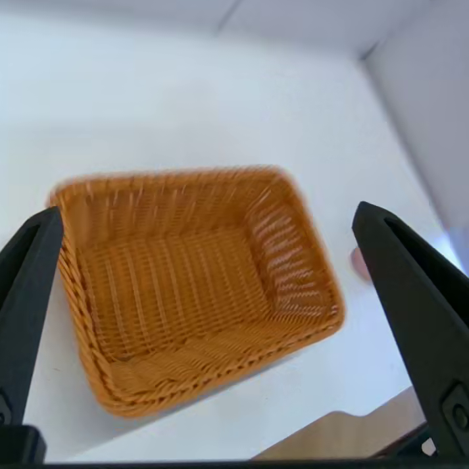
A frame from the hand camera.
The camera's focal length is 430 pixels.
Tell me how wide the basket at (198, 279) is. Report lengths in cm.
About 19.3 centimeters
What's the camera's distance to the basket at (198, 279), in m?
About 0.472 meters
